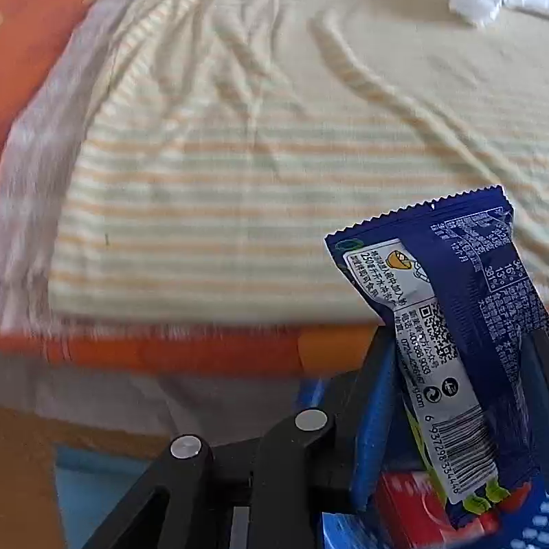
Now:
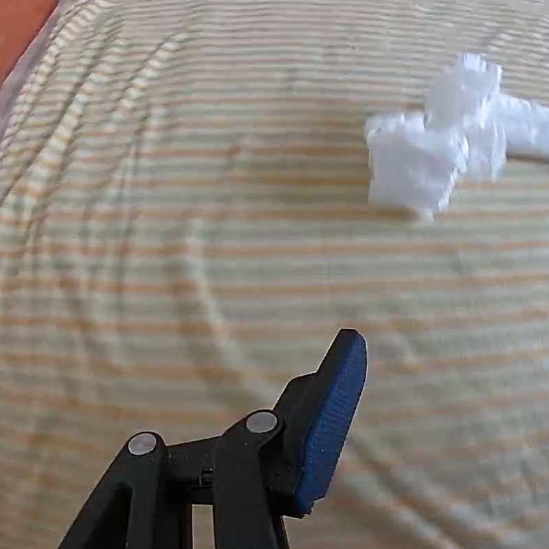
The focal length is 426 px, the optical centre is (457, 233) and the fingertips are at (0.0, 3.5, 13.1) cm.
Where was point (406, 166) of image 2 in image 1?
out of view
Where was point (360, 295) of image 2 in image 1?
[443, 53]
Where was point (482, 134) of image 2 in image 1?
out of view
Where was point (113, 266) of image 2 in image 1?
[267, 29]
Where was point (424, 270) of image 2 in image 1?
[481, 50]
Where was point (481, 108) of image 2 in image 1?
out of view
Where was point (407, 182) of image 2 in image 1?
out of view
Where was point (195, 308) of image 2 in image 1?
[334, 47]
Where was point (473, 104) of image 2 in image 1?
out of view
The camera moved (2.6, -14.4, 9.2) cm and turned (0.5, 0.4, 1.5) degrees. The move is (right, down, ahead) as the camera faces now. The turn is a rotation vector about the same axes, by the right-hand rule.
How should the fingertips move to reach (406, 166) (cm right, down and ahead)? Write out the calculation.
Match in image 1: out of view, so can't triangulate
Estimated depth ≈ 18.0 cm
Right of the camera = (x − centre x) × depth / focal length = (406 − 457) × 18.0 / 426 = -2.2 cm
Down from the camera = (y − centre y) × depth / focal length = (166 − 233) × 18.0 / 426 = -2.8 cm
Offset = (right, down, depth) − fingertips = (-2.2, -2.8, 18.0) − (0.0, 3.5, 13.1) = (-2.2, -6.3, 4.9) cm
Between the fingers? no
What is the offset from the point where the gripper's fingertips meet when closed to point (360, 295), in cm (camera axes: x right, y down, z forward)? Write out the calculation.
Match in image 1: (443, 53)
Lens distortion: too large to triangulate
Estimated depth ≈ 17.5 cm
Right of the camera = (x − centre x) × depth / focal length = (360 − 457) × 17.5 / 426 = -4.0 cm
Down from the camera = (y − centre y) × depth / focal length = (295 − 233) × 17.5 / 426 = 2.5 cm
Offset = (right, down, depth) − fingertips = (-4.0, 2.5, 17.5) − (0.0, 3.5, 13.1) = (-4.0, -1.0, 4.4) cm
Between the fingers? no
